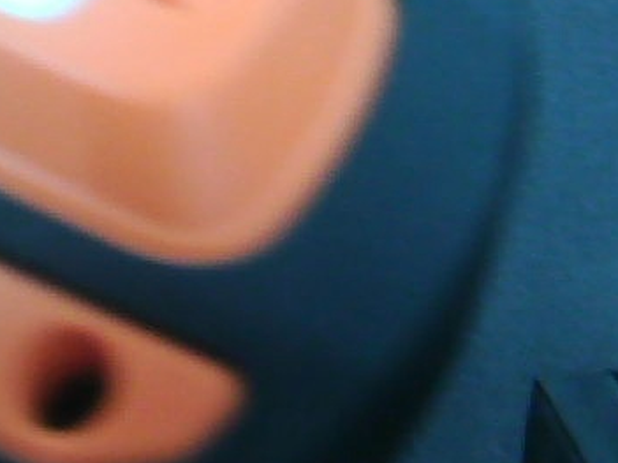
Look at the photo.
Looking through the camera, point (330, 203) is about 5cm away.
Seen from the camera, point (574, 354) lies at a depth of 23cm.
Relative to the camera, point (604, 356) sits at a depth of 23cm.
